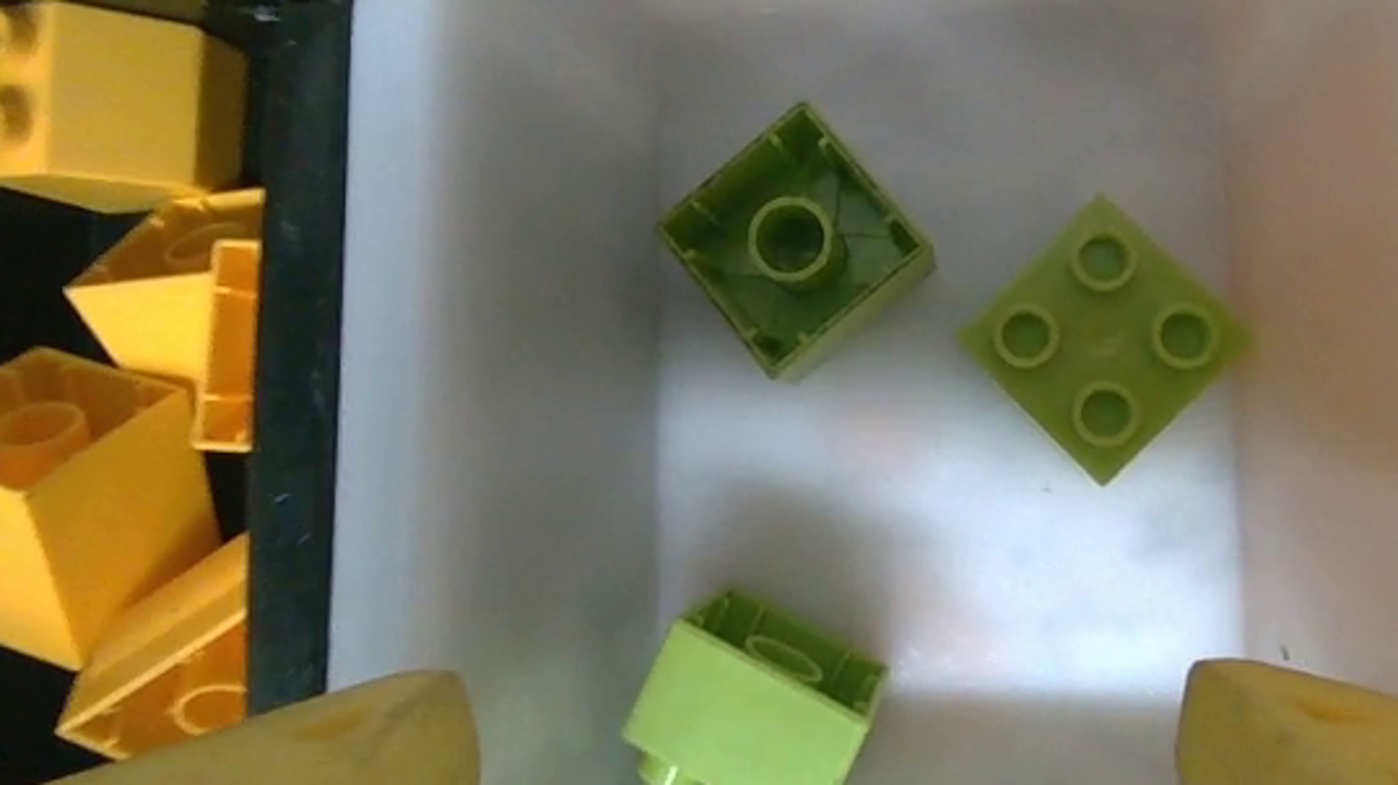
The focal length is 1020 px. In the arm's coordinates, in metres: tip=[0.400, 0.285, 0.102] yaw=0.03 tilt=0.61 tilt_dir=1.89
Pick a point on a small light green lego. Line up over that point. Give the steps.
Small light green lego: at (752, 710)
Spot straight below the gripper: (915, 604)
Error right in the image: about -0.019 m
Error up in the image: about -0.010 m
Image right, in the arm's axes = (cos(yaw), sin(yaw)) = (cos(0.03), sin(0.03)) = (1.000, 0.030)
Image up, in the arm's axes = (-sin(yaw), cos(yaw)) = (-0.030, 1.000)
Move = error right * image right + error up * image up = -0.019 * (1.000, 0.030) + (-0.010) * (-0.030, 1.000) = (-0.019, -0.011) m
New position = tip + move = (0.400, 0.285) + (-0.019, -0.011) = (0.381, 0.274) m
Length of the move = sqrt((-0.019)^2 + (-0.011)^2) = 0.022 m
Lined up to begin with (within 0.02 m)? 0.022 >= 0.02, so no
